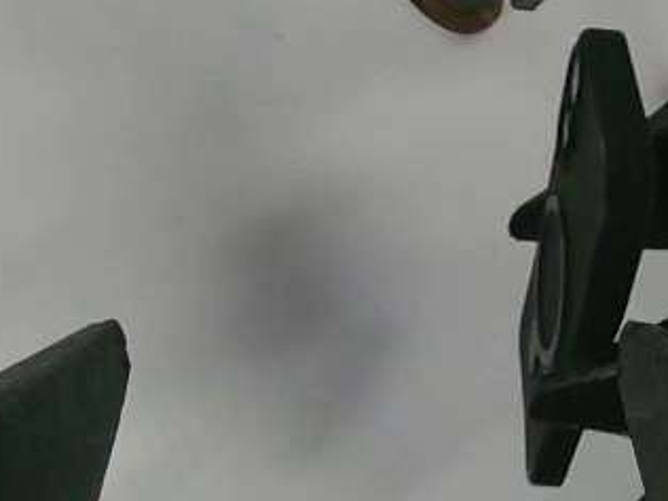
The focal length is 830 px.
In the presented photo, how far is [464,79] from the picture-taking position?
0.483 metres

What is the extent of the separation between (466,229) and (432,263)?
0.035m

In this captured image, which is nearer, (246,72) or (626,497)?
(246,72)

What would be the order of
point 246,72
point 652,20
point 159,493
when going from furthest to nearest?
point 652,20 > point 246,72 > point 159,493

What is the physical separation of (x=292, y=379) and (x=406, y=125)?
0.161 m

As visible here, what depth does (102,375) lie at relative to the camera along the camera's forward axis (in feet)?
0.463

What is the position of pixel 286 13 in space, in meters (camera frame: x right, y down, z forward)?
(-0.023, -0.119, 0.419)

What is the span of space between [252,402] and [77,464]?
0.211 metres

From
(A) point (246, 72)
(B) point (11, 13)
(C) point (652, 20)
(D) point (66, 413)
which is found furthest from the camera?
(C) point (652, 20)

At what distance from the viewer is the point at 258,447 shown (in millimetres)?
334

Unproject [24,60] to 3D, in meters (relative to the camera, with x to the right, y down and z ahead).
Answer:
(-0.121, -0.075, 0.331)

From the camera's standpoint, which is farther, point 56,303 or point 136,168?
point 136,168

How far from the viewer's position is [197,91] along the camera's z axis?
14.68 inches

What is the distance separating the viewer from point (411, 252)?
415mm

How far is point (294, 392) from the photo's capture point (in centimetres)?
35.0

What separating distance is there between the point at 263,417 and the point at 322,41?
0.197m

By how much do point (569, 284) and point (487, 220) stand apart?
229 millimetres

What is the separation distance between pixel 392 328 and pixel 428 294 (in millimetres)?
31

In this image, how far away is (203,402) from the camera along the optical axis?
32.6 cm

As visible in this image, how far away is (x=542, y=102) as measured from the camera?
1.707ft

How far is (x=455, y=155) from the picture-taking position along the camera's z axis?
45.7 centimetres

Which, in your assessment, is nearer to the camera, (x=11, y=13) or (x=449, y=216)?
(x=11, y=13)

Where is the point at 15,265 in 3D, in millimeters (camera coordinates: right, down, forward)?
(-114, 5, 303)
